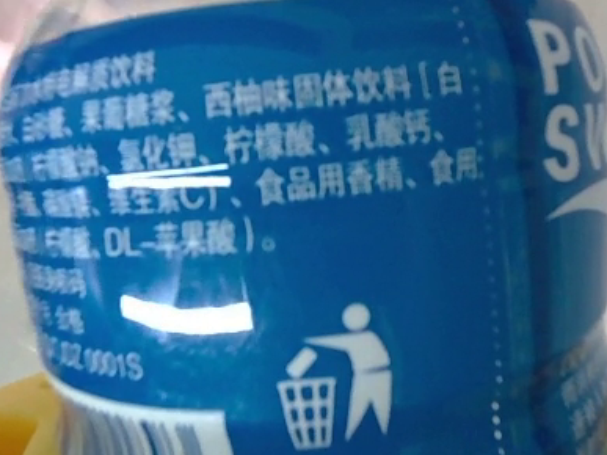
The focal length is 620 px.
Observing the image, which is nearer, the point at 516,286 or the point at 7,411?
the point at 516,286

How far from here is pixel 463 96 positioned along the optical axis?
0.054 metres

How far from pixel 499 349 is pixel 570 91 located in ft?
0.086

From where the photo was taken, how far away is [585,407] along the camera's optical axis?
63 mm

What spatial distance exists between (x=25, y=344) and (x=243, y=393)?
555 millimetres

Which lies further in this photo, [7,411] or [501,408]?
[7,411]

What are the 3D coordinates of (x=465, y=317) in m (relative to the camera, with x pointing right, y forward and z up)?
(0.014, 0.055, -0.008)

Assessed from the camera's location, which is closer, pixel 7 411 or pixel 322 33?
pixel 322 33

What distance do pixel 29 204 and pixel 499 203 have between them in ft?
0.149

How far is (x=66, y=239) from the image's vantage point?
2.35 inches

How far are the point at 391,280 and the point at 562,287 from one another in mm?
19

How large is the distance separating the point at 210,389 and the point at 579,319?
37mm

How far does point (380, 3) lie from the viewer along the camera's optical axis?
0.054 m

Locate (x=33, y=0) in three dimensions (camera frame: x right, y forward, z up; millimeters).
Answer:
(-75, 170, 63)

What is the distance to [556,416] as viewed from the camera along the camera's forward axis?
0.060 meters

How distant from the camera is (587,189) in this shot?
6.2 cm

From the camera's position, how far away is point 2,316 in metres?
0.588

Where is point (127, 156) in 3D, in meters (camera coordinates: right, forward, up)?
(-0.015, 0.055, 0.006)

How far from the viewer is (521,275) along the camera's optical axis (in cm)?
5.7

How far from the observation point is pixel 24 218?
6.4cm

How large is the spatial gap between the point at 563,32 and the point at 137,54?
0.136 feet
